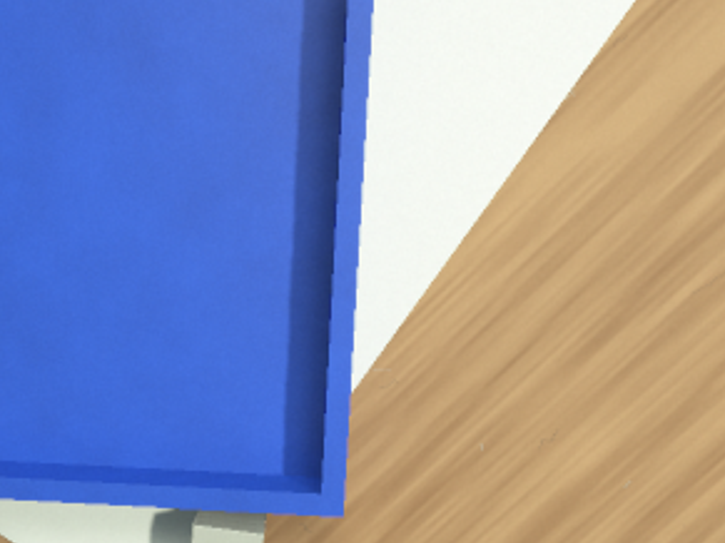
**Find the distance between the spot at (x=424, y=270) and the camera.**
~26.4cm

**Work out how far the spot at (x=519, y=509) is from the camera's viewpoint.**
~27.3cm

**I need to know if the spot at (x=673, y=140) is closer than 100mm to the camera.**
nope

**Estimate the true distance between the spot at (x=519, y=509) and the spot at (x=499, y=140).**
~10.9cm

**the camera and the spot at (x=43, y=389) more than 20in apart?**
nope

